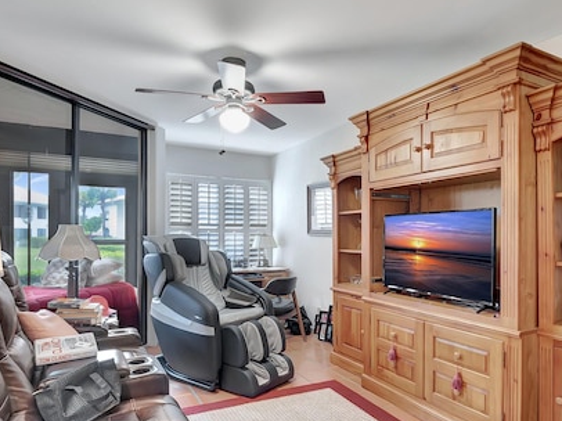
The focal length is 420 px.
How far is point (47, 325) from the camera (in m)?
2.227
